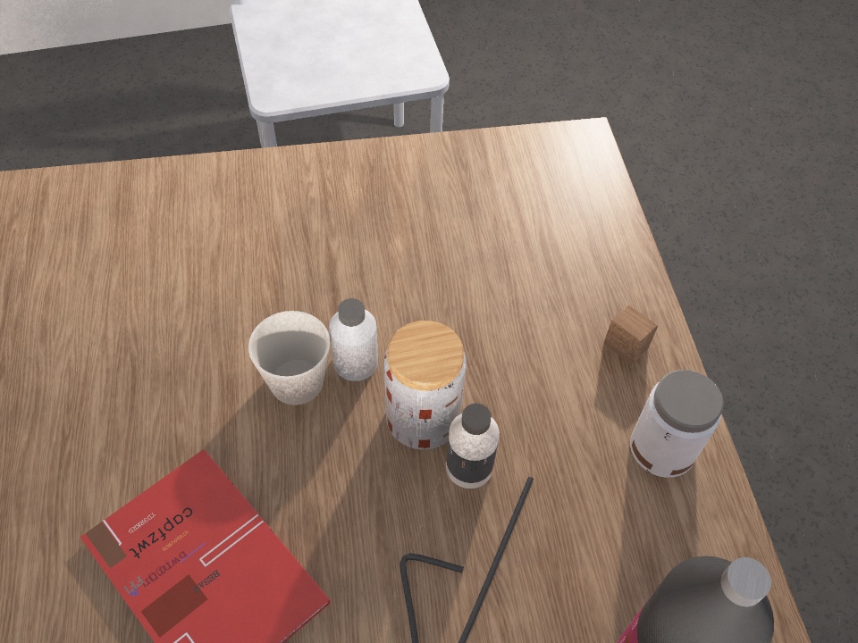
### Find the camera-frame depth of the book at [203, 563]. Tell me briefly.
The depth of the book at [203, 563] is 35.7 inches.

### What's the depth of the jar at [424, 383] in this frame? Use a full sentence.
Seen from the camera, the jar at [424, 383] lies at a depth of 34.7 inches.

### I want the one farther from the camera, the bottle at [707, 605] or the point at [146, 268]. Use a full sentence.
Between the bottle at [707, 605] and the point at [146, 268], the object deeper in the scene is the point at [146, 268].

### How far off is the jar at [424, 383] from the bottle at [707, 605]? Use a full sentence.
The jar at [424, 383] lies at a distance from the bottle at [707, 605] of about 14.0 inches.

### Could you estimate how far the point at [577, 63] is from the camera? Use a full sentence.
The photo places the point at [577, 63] at a depth of 104.5 inches.

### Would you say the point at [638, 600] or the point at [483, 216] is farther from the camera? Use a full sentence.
As for the point at [638, 600] and the point at [483, 216], the farther away is the point at [483, 216].

